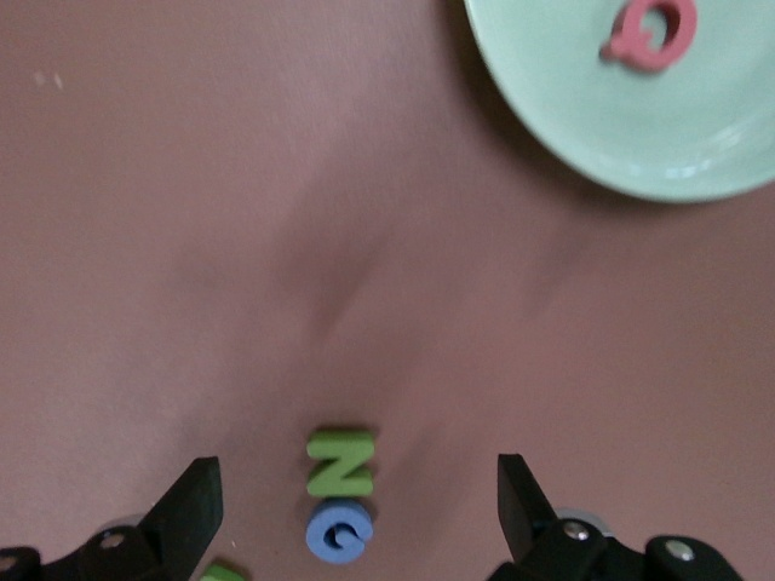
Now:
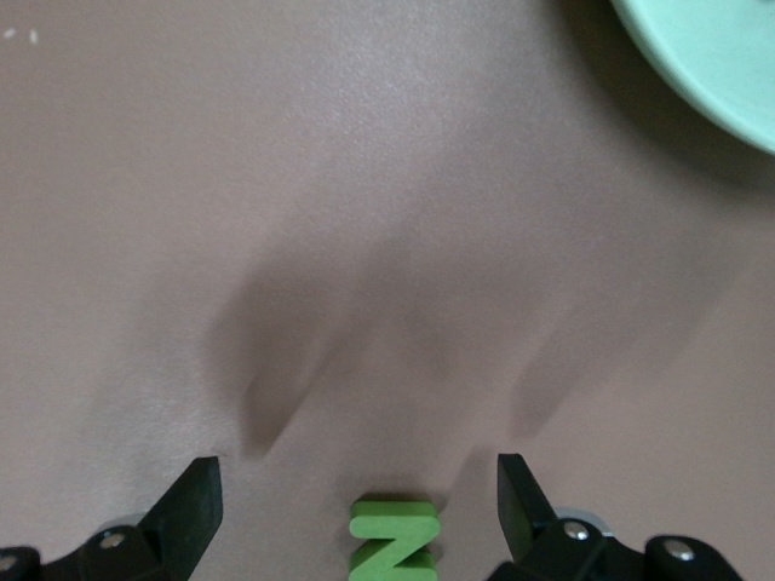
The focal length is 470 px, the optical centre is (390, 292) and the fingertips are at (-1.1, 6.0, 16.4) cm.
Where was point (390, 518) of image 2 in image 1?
[337, 443]
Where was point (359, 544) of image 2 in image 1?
[314, 463]
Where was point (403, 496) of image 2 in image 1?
[348, 426]
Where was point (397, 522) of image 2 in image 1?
[343, 446]
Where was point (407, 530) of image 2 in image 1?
[350, 452]
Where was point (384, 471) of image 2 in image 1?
[333, 408]
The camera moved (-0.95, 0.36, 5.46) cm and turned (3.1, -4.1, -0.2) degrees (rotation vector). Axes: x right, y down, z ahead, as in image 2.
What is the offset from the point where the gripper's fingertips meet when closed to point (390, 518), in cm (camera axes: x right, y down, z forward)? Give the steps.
In image 1: (337, 443)
Lens distortion: small
Corrected for the turn = (337, 443) rotated by (-3.1, 4.1, 0.2) degrees = (370, 471)
Parallax in y = 471 - 518 = -47 px
Pixels from centre = 471 - 292 = 179 px
Depth = (focal length × move down - pixels from centre × move ahead) / parallax = (470 × 0.36 - 179 × 5.46) / (-47) = (169.2 - 977.34) / (-47) = -808.14 / (-47) = 17.2 cm
Right of the camera = (x - centre x) × depth / focal length = (390 - 390) × 17.2 / 470 = 0.0 cm
Down from the camera = (y - centre y) × depth / focal length = (518 - 292) × 17.2 / 470 = 8.3 cm
From the fingertips = (right, down, depth) - fingertips = (0.0, 8.3, 17.2) - (-1.1, 6.0, 16.4) = (1.1, 2.3, 0.8) cm
Between the fingers? no
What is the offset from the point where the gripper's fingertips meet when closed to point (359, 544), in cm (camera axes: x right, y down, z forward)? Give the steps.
In image 1: (314, 463)
Lens distortion: small
Corrected for the turn = (314, 463) rotated by (-3.1, 4.1, 0.2) degrees = (346, 490)
Parallax in y = 490 - 544 = -54 px
Pixels from centre = 490 - 292 = 198 px
Depth = (focal length × move down - pixels from centre × move ahead) / parallax = (470 × 0.36 - 198 × 5.46) / (-54) = (169.2 - 1081.08) / (-54) = -911.88 / (-54) = 16.9 cm
Right of the camera = (x - centre x) × depth / focal length = (359 - 390) × 16.9 / 470 = -1.1 cm
Down from the camera = (y - centre y) × depth / focal length = (544 - 292) × 16.9 / 470 = 9.1 cm
From the fingertips = (right, down, depth) - fingertips = (-1.1, 9.1, 16.9) - (-1.1, 6.0, 16.4) = (0.0, 3.1, 0.5) cm
Between the fingers? no
